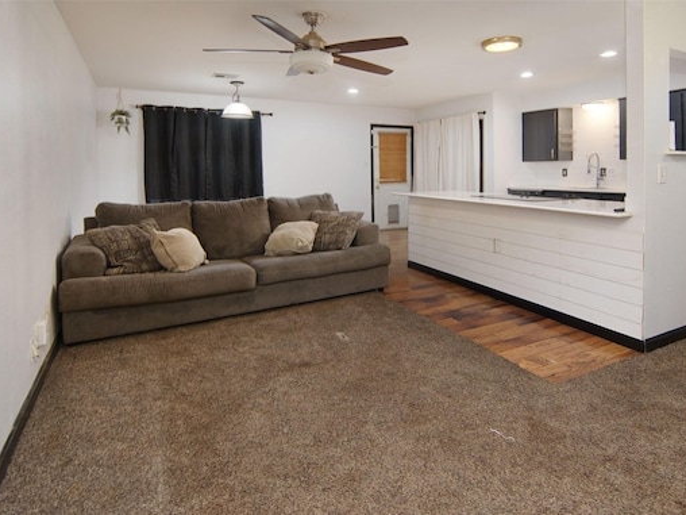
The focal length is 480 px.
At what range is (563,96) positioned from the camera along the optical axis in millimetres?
6487

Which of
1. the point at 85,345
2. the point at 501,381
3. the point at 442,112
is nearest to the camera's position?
the point at 501,381

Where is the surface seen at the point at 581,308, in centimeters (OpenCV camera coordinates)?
(174, 38, 343)

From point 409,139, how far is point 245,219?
5.20 meters

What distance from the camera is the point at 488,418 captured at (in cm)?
227

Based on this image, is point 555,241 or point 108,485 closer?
point 108,485

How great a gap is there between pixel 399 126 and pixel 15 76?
23.3 ft

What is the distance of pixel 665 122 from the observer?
2.97 metres

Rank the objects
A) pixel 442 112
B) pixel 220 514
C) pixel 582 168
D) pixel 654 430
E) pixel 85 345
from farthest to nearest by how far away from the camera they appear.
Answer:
1. pixel 442 112
2. pixel 582 168
3. pixel 85 345
4. pixel 654 430
5. pixel 220 514

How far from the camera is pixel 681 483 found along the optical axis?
1.73 meters

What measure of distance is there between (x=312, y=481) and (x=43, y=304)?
214 centimetres

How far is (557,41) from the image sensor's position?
14.1 feet

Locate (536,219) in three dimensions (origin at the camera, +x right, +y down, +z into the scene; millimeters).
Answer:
(1576, -307, 3837)

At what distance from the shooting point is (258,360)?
312 centimetres

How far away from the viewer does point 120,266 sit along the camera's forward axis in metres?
3.76

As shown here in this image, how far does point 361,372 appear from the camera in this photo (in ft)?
9.41

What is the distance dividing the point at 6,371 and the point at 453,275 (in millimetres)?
3849

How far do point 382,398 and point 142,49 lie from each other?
4.10 metres

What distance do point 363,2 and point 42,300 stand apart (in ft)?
9.30

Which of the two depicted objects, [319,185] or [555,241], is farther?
[319,185]

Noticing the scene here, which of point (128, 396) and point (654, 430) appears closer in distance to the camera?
point (654, 430)

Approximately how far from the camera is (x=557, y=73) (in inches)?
221

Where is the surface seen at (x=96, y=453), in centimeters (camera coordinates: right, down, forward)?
(-104, 83, 213)
